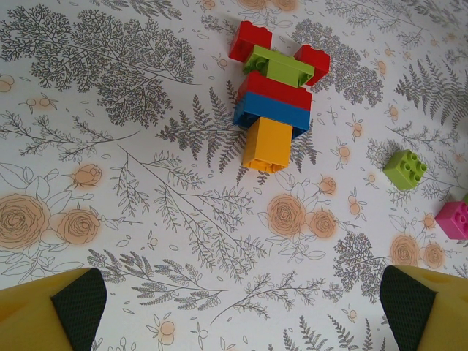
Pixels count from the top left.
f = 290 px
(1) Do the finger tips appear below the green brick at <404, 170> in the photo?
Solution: yes
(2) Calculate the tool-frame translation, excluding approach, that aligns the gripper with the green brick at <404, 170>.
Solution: 175 mm to the right / 53 mm down
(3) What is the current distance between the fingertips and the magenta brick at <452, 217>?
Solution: 322 mm
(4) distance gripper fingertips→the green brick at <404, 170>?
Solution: 274 mm
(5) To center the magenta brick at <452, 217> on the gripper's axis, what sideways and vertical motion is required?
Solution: 236 mm to the right / 106 mm down
